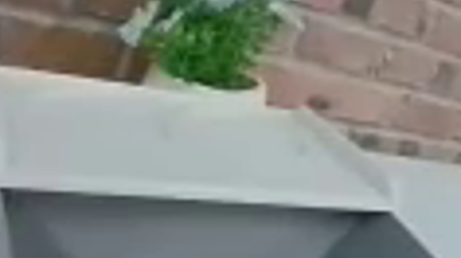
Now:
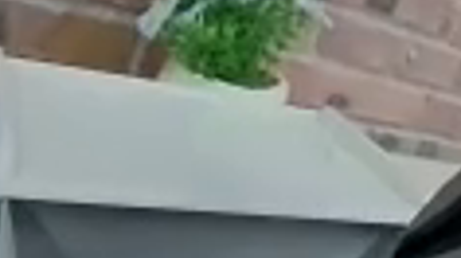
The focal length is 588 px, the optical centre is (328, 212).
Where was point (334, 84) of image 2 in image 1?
[312, 85]
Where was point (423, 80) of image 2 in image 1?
[400, 80]
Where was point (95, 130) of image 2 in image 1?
[82, 129]
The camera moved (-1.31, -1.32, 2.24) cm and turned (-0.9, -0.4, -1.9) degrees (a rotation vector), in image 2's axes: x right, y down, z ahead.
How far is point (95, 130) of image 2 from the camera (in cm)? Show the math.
In image 1: (82, 129)
Lens distortion: too large to triangulate
Depth ≈ 28.1 cm
